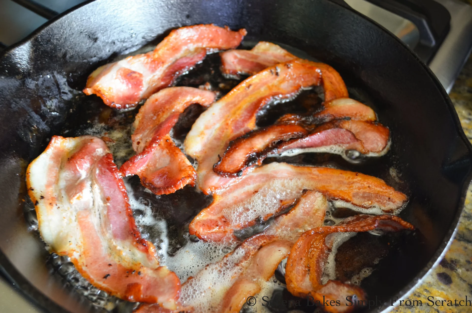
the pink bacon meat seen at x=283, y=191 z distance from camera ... 29cm
